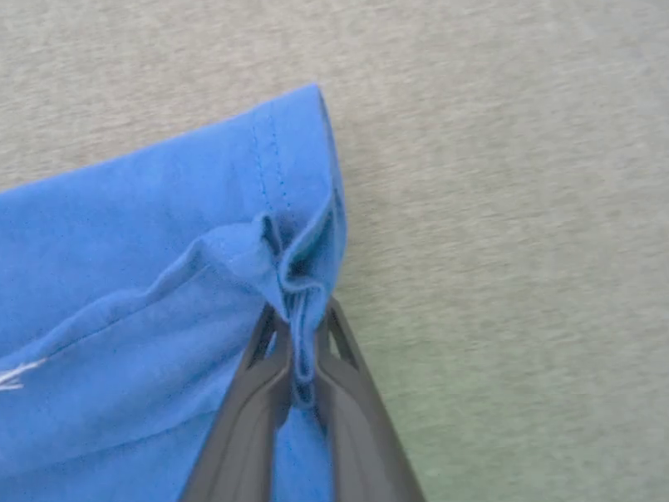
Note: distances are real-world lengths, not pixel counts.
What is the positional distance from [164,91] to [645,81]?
0.531 ft

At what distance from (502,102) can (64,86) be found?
0.482 ft

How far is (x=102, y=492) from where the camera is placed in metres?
0.101

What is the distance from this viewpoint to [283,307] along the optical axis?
0.299 feet

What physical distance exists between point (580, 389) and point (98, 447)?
13.3 cm

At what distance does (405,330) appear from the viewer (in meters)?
0.119

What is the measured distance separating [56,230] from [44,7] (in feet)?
0.317

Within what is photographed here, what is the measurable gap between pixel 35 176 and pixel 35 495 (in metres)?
0.093

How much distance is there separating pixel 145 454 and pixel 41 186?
8.0 cm

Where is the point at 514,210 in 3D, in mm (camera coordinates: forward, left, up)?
(128, -54, 12)

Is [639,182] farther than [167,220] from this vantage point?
Yes

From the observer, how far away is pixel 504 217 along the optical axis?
0.128 m

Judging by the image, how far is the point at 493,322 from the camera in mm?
121

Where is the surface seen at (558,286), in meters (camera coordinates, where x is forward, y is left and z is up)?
(0.124, -0.065, -0.010)

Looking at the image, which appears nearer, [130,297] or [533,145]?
[130,297]

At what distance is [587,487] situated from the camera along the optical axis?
11.6 centimetres

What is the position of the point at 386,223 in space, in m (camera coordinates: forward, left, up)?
(0.125, -0.016, 0.008)

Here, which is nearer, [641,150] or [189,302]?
[189,302]

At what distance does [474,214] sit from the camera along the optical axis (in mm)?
127

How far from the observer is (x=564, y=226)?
0.128 metres

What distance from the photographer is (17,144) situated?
0.125 meters
